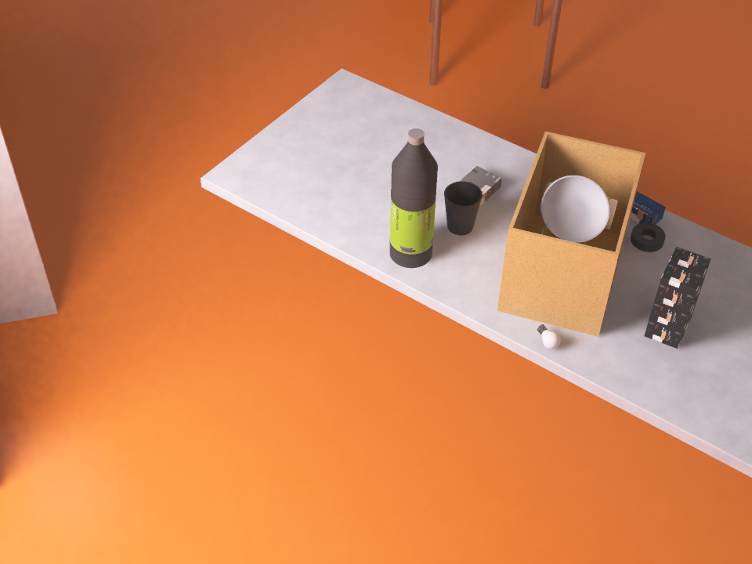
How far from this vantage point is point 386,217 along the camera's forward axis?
7.442 ft

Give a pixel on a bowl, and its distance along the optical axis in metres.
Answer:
(575, 208), 2.053 metres

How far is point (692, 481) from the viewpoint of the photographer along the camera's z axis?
8.350 feet

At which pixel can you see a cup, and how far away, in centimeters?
(461, 206), 215.8 centimeters

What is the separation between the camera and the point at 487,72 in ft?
12.09

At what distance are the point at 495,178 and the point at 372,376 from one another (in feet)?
2.29

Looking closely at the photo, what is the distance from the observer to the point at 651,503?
8.210ft

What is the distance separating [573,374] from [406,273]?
1.309 ft

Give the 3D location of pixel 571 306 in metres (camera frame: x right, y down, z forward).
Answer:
(0.368, 0.046, 2.010)

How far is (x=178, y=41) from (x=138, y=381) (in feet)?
5.05

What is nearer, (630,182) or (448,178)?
(630,182)

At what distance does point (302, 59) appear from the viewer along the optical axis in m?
3.73

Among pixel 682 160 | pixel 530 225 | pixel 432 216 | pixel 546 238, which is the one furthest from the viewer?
pixel 682 160

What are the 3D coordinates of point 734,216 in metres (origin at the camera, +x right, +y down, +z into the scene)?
(1.071, -0.196, 3.188)

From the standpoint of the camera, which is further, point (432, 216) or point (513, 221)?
point (432, 216)

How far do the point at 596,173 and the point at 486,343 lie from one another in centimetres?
80.5

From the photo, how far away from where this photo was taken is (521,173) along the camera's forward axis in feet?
7.78

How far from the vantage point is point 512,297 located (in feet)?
6.71

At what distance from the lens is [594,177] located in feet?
7.06
